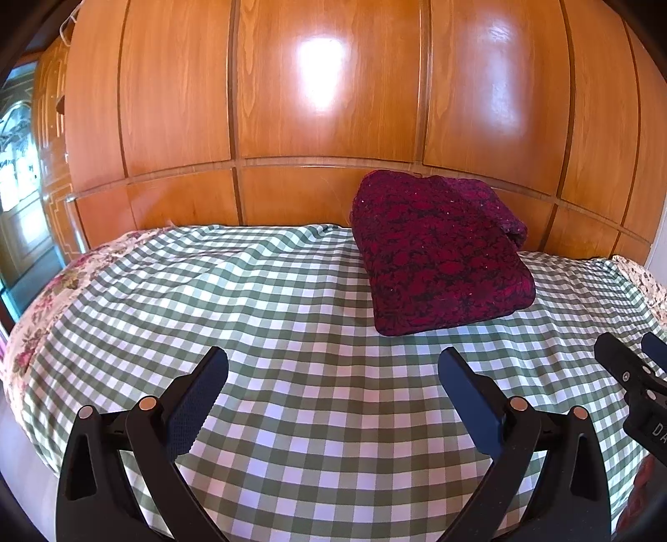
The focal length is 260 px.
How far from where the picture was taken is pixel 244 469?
0.161 metres

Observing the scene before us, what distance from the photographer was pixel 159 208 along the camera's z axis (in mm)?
584

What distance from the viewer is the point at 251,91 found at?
407 mm

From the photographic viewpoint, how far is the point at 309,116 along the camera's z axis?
44.1 centimetres

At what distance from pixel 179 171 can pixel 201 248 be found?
240 mm

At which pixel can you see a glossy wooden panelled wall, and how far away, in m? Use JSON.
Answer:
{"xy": [325, 104], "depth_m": 0.424}

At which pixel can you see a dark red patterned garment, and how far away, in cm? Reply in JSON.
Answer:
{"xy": [442, 258], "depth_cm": 28.0}

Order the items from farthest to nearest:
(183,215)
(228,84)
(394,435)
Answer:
(183,215) > (228,84) > (394,435)

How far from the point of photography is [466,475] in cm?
15.0

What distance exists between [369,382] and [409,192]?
267mm

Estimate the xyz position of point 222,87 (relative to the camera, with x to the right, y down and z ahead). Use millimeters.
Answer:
(-242, -412, 397)

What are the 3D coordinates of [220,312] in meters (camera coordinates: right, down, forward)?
(-0.158, 0.046, 0.328)

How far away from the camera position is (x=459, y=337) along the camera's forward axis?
0.286 meters

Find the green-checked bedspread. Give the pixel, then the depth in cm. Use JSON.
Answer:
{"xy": [292, 317], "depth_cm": 32.6}

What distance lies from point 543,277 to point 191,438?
0.570 meters

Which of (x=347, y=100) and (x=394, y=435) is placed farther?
(x=347, y=100)

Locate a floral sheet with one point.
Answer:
[45, 299]

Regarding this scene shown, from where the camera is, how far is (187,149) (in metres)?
0.486

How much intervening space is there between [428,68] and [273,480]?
0.649 m

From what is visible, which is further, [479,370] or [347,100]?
[347,100]

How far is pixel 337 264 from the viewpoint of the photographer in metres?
0.404
